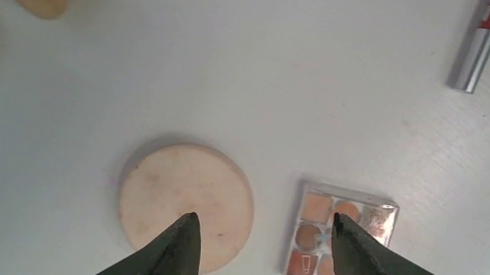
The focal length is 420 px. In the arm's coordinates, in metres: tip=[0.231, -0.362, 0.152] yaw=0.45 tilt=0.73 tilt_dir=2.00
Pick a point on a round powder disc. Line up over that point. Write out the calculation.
Round powder disc: pixel (185, 180)
Where the gripper would land: (264, 167)
Gap right in the image ~ -0.052 m
Gap up in the image ~ -0.006 m
Image right, in the arm's axes = (cos(yaw), sin(yaw)) = (cos(0.45), sin(0.45)) = (0.900, 0.435)
Image up, in the arm's axes = (-sin(yaw), cos(yaw)) = (-0.435, 0.900)
Move = gap right * image right + gap up * image up = -0.052 * (0.900, 0.435) + (-0.006) * (-0.435, 0.900) = (-0.044, -0.028) m
New position = tip + move = (0.231, -0.362) + (-0.044, -0.028) = (0.187, -0.390) m
Length of the move = sqrt((-0.044)**2 + (-0.028)**2) = 0.052 m
Lined up already (within 0.02 m)? 0.052 >= 0.02, so no
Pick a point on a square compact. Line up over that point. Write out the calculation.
Square compact: pixel (327, 199)
Where the gripper would land: (264, 167)
Gap right in the image ~ 0.043 m
Gap up in the image ~ -0.022 m
Image right, in the arm's axes = (cos(yaw), sin(yaw)) = (cos(0.45), sin(0.45)) = (0.900, 0.435)
Image up, in the arm's axes = (-sin(yaw), cos(yaw)) = (-0.435, 0.900)
Move = gap right * image right + gap up * image up = 0.043 * (0.900, 0.435) + (-0.022) * (-0.435, 0.900) = (0.048, -0.001) m
New position = tip + move = (0.231, -0.362) + (0.048, -0.001) = (0.279, -0.363) m
Length of the move = sqrt(0.048**2 + (-0.001)**2) = 0.048 m
Lined up already (within 0.02 m)? 0.048 >= 0.02, so no
